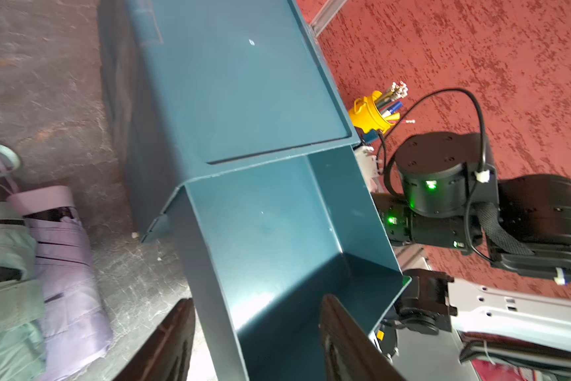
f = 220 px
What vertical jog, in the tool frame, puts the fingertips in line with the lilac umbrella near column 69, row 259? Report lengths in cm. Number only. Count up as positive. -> -8.1
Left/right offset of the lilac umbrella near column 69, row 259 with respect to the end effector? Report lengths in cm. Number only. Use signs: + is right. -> -19.2
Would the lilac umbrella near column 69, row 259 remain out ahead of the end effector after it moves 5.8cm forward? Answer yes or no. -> Yes
